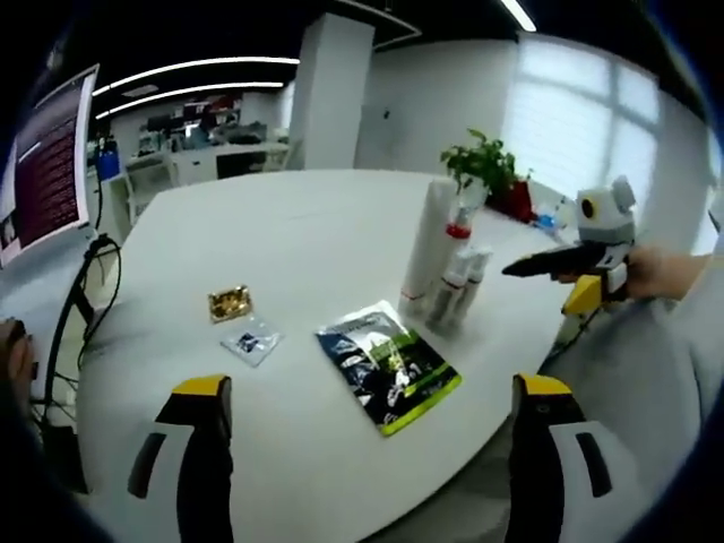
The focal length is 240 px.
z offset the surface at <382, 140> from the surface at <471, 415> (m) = 3.063
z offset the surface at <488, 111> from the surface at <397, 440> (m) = 1.778
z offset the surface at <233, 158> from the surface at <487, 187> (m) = 1.279
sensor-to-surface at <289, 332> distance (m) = 0.285
